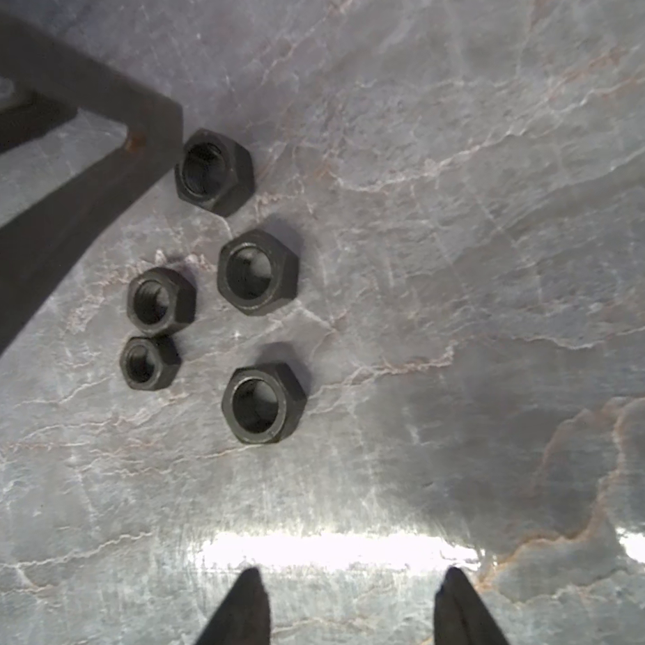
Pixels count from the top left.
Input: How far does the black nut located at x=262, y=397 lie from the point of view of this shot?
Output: Roughly 16.0 cm from the viewpoint.
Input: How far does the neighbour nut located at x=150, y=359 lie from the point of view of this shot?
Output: Roughly 17.3 cm from the viewpoint.
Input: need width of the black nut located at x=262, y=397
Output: Around 2.7 cm across.
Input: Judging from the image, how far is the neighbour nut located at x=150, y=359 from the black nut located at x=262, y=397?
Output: ~4.7 cm
